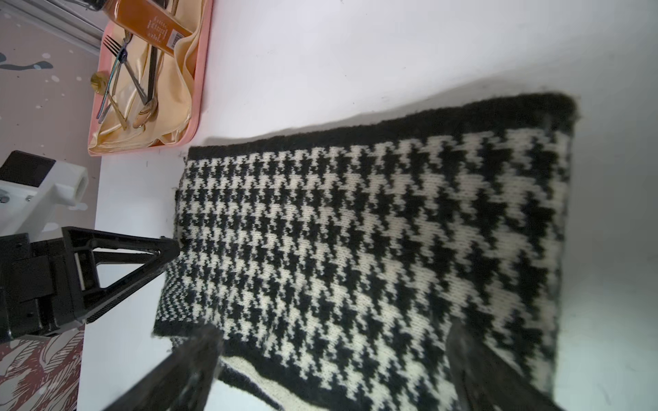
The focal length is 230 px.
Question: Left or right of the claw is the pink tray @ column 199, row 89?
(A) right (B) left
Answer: B

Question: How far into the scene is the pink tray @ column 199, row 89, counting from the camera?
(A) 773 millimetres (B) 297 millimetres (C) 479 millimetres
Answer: B

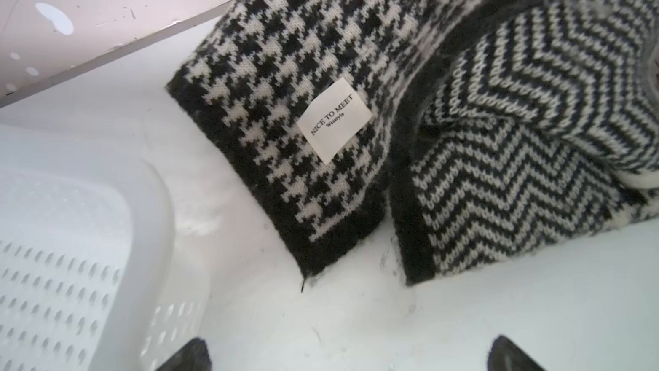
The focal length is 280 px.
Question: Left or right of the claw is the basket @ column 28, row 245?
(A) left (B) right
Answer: A

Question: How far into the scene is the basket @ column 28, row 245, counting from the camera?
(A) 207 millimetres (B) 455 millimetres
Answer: A

